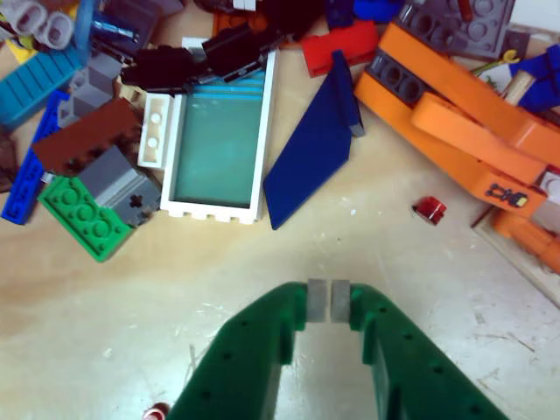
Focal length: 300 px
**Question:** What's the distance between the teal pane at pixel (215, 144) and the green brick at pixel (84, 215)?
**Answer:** 0.059 metres

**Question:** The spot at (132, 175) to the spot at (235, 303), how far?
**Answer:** 0.061 metres

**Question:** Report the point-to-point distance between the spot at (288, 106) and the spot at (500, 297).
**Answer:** 0.104 metres

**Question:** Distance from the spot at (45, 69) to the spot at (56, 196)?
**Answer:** 0.051 metres

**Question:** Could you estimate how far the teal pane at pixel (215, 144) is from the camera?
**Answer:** 0.117 metres

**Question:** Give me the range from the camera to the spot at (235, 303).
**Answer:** 0.115 metres

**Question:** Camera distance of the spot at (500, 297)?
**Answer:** 0.107 metres

